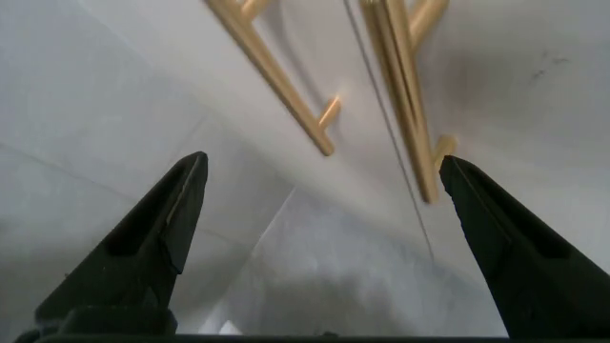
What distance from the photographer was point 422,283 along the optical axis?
2.270 feet

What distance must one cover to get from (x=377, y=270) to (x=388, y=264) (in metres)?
0.028

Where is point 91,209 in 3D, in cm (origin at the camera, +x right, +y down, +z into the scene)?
(-36.7, 6.9, 54.2)

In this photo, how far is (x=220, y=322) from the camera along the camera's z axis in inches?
34.35

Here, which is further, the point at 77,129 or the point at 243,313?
the point at 243,313

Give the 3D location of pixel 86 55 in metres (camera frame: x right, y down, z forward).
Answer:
(-0.318, -0.168, 0.457)

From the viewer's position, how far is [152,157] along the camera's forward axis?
585 mm

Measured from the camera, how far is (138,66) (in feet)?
1.675

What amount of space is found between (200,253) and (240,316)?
9.11 inches

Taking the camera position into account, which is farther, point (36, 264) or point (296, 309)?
point (296, 309)

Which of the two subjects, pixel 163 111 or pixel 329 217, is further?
pixel 329 217

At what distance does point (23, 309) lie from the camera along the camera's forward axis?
524mm

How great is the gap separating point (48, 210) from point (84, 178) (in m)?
0.069

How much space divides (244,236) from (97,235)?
357 mm

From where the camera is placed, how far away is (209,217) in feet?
2.402

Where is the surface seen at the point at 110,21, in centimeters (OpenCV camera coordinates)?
(-27.7, -21.4, 44.8)

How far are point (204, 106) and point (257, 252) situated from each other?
46.6 cm

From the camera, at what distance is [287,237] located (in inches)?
34.73

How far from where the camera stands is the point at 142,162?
0.574 meters

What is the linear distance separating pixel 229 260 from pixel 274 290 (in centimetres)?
14.4

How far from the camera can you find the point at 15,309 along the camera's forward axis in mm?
514
